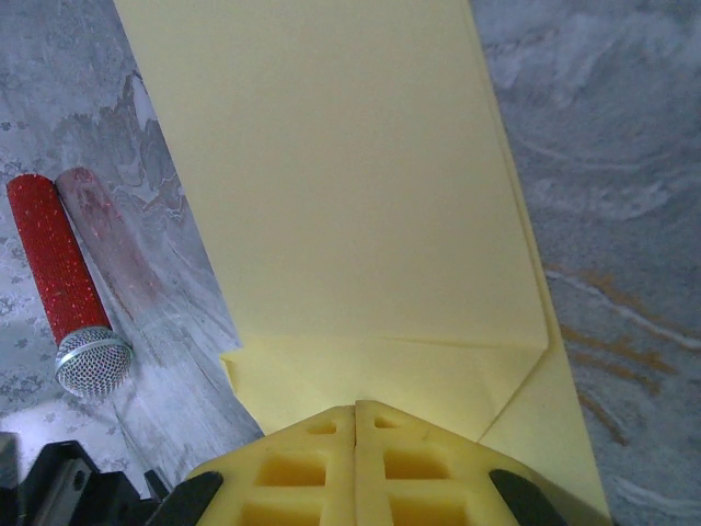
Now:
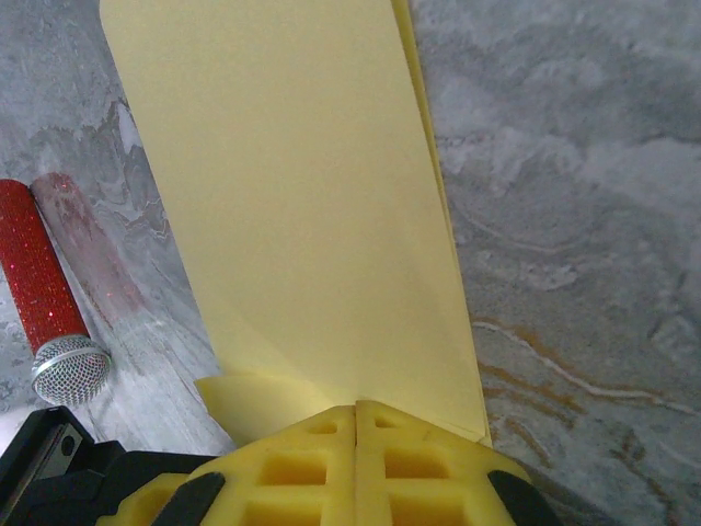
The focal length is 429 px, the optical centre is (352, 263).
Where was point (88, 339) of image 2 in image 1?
[109, 330]
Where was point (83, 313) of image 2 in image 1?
[105, 306]
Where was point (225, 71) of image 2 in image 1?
[238, 16]
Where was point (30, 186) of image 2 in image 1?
[54, 181]
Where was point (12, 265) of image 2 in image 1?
[37, 258]
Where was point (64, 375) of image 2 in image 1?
[86, 366]
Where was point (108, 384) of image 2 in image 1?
[131, 378]
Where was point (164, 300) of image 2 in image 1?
[182, 284]
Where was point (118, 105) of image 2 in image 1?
[133, 79]
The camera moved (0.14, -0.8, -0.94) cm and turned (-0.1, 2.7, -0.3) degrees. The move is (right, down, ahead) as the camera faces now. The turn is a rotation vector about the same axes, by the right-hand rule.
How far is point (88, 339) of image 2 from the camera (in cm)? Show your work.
Match in image 1: (109, 330)
Lens distortion: small
With the camera's turn undone = (109, 330) rotated by (0.1, -2.7, 0.3) degrees = (81, 330)
Shift in y = 330 - 339 = -9 px, too small to triangulate
Estimated depth ≈ 33.1 cm
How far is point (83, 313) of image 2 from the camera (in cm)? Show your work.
Match in image 1: (105, 306)
Lens distortion: small
With the camera's turn undone = (105, 306) rotated by (0.1, -2.7, 0.3) degrees = (77, 305)
Shift in y = 305 - 313 = -8 px, too small to triangulate
Estimated depth ≈ 37.8 cm
